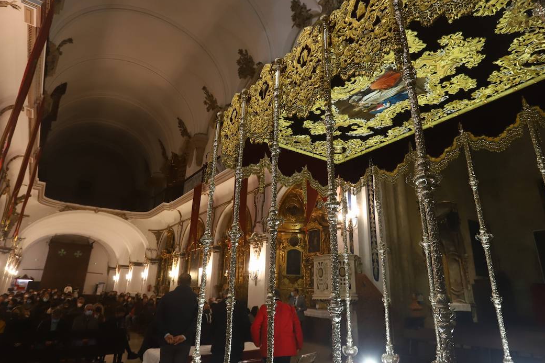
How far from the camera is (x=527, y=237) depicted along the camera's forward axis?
29.0 feet

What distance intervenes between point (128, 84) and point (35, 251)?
15.3m

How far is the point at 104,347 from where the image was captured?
20.4 ft

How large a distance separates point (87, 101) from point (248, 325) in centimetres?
1592

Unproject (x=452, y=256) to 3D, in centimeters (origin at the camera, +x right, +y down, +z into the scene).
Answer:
(513, 213, 933)

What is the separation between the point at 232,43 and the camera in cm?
1104

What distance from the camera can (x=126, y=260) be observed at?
21.2 m

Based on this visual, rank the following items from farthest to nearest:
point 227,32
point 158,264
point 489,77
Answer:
1. point 158,264
2. point 227,32
3. point 489,77

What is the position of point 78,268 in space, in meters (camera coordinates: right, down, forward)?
(-13.12, 5.85, 23.79)

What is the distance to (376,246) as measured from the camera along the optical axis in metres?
7.66

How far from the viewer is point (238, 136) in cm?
469

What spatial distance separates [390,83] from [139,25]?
1060 cm

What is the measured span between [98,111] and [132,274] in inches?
360

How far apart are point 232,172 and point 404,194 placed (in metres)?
4.79

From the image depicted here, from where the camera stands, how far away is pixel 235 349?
165 inches

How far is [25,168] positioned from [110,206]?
15929 millimetres

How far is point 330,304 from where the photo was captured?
96.2 inches

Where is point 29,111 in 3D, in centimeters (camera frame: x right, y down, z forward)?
(-492, -143, 699)

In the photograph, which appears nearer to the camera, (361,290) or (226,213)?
(361,290)

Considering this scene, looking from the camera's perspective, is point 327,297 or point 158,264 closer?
point 327,297

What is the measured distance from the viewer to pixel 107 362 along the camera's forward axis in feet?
25.3

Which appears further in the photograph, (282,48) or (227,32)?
(227,32)

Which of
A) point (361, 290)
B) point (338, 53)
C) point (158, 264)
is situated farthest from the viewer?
point (158, 264)
